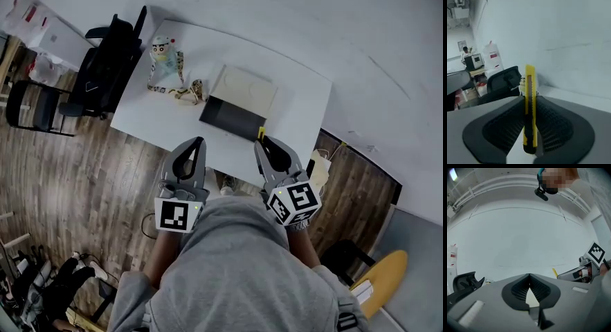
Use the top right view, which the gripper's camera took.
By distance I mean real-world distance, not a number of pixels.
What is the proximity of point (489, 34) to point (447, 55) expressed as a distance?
4710 millimetres

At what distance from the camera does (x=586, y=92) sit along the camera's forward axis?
0.580 meters

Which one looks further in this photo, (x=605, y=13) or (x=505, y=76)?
(x=505, y=76)

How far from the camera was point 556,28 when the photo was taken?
1.755 feet

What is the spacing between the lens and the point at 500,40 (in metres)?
1.409

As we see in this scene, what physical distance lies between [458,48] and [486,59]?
4813mm

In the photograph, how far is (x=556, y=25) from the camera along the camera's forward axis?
0.525 meters

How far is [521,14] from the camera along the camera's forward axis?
74.1 cm

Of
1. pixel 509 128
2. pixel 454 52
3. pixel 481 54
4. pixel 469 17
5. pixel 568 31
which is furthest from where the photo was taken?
pixel 454 52

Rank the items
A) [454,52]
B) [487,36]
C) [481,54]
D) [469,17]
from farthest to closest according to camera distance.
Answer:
[454,52] > [469,17] > [481,54] > [487,36]

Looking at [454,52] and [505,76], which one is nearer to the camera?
[505,76]

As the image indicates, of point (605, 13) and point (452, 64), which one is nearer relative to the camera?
point (605, 13)

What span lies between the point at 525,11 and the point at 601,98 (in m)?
0.834

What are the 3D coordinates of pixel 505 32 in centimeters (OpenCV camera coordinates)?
(-32.6, -63.3, 118.0)

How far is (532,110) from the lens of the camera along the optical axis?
0.110 metres

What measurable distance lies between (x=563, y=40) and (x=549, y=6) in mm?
236

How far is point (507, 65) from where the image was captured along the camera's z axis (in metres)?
1.578

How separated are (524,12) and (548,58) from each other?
448 mm

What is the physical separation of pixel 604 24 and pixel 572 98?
45.3 centimetres

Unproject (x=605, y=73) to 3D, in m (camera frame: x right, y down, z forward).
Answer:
(0.377, -0.018, 0.431)

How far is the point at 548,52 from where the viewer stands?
0.701 m

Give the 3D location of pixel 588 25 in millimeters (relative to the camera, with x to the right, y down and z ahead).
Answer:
(290, -251, 379)

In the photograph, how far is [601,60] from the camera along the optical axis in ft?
1.372
